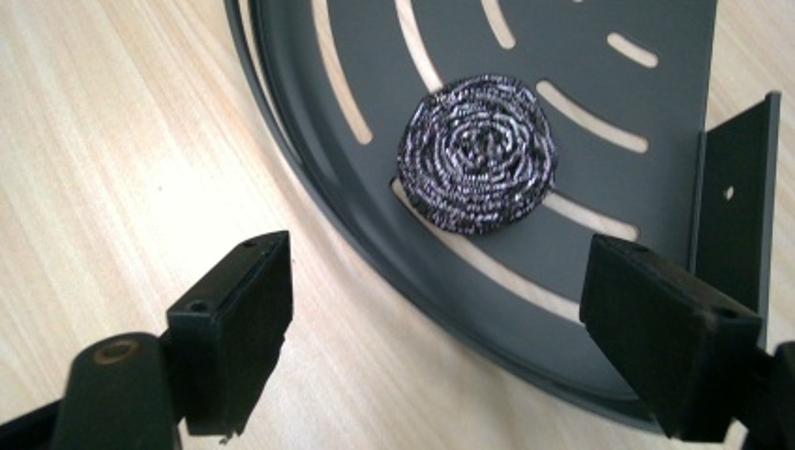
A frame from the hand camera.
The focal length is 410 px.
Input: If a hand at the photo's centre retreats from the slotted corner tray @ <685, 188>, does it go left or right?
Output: left
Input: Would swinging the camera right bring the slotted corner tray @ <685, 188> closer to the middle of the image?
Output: yes
